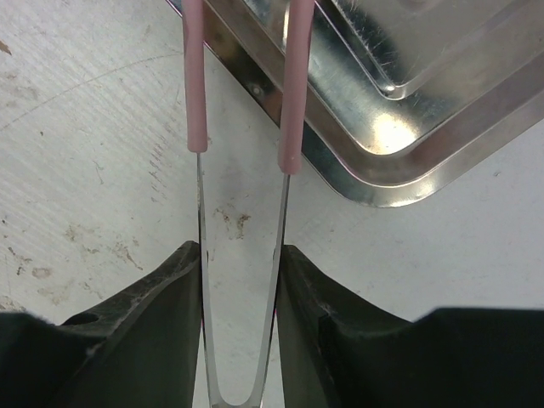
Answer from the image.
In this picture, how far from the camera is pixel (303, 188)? 17.6 centimetres
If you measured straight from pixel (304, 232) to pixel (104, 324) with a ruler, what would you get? 13.1 centimetres
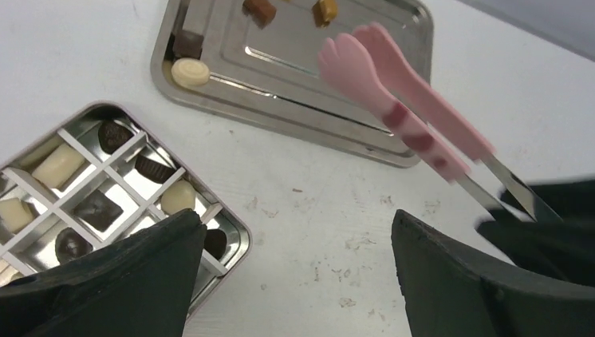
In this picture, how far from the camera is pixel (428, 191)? 46.3 centimetres
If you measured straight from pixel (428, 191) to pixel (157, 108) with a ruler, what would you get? 35.0 centimetres
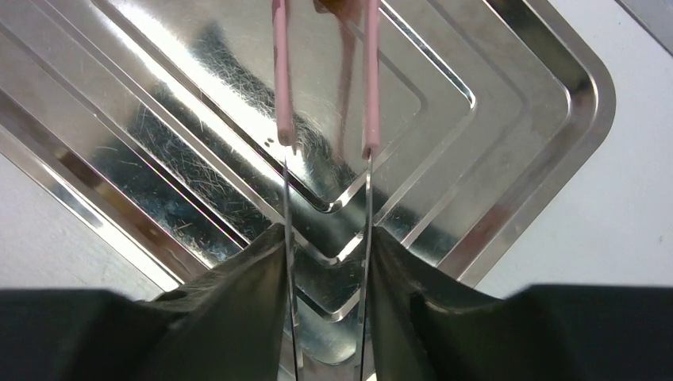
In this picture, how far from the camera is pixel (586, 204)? 21.1 centimetres
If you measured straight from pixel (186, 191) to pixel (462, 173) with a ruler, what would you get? 15.6 centimetres
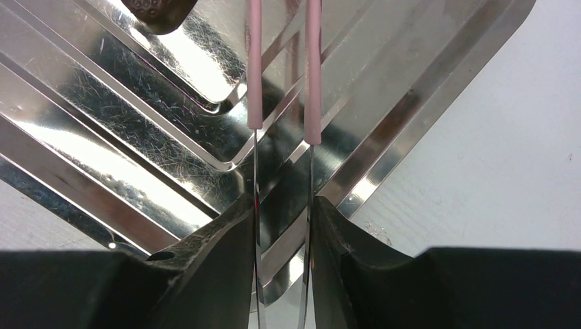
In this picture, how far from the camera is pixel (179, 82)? 14.9 centimetres
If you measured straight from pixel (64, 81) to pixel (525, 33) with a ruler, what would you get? 24.5 centimetres
